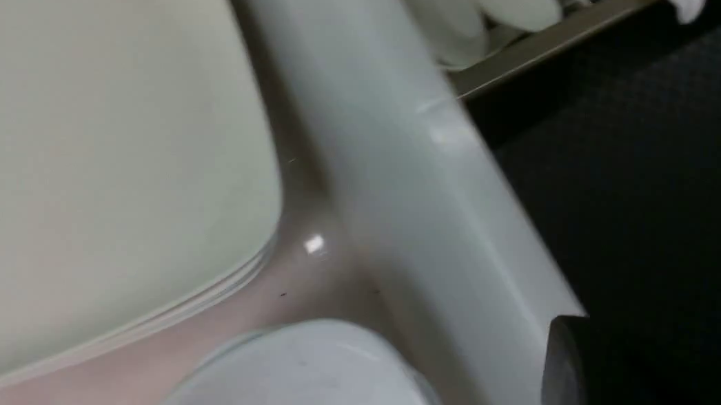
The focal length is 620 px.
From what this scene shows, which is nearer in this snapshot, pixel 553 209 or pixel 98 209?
pixel 98 209

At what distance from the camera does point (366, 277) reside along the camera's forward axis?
1.190ft

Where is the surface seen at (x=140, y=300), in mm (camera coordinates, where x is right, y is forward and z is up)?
(-110, 311, -49)

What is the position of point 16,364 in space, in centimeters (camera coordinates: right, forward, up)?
(-16.4, 29.9, -7.7)

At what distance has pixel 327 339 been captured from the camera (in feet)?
0.88

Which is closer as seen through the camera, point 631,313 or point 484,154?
point 484,154

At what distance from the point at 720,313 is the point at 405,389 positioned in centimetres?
22.9

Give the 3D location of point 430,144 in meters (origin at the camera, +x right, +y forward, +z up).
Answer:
(0.026, 0.235, 0.022)

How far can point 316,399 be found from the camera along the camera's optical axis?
28.5 cm

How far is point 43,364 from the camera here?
29.6 centimetres

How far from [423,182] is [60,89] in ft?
0.70

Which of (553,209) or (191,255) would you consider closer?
(191,255)

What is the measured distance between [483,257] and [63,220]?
219 millimetres

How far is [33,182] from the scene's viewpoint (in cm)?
32.6

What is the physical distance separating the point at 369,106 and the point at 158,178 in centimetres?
13.3

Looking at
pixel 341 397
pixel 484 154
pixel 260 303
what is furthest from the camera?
pixel 260 303

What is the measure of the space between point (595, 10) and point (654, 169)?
0.13 metres

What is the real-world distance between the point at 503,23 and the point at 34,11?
0.26 metres

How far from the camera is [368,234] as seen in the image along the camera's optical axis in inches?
13.53

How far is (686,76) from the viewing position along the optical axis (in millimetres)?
425

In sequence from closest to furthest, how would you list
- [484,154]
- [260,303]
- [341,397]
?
[484,154] < [341,397] < [260,303]

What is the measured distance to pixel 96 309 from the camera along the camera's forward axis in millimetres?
309

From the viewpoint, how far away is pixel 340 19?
25.4cm
